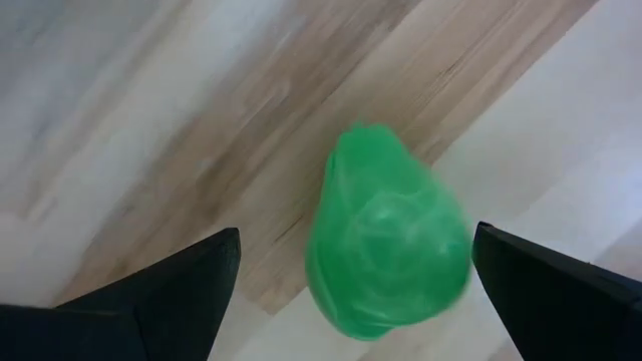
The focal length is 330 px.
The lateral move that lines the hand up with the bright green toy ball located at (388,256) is 6 millimetres right.
